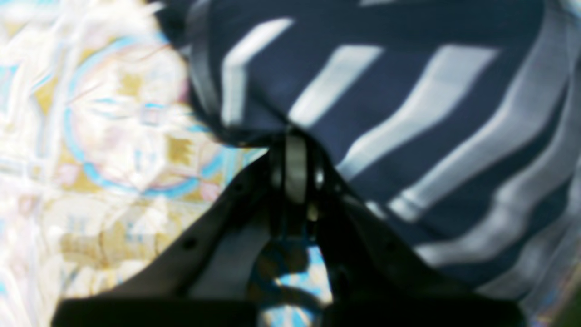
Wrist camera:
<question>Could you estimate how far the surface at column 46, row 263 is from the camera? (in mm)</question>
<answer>around 123 millimetres</answer>
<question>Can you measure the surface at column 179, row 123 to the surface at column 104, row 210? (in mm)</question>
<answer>around 59 millimetres</answer>
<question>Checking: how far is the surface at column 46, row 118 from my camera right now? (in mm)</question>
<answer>around 126 millimetres</answer>
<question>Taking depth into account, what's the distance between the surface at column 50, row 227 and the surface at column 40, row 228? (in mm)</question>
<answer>around 4 millimetres</answer>
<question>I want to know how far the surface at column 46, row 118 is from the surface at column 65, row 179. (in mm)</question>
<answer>around 33 millimetres</answer>
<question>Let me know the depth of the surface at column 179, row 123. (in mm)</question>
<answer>around 131 millimetres</answer>
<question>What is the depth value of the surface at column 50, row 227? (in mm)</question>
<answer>around 124 millimetres</answer>
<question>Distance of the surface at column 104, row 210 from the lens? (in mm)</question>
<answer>around 127 millimetres</answer>
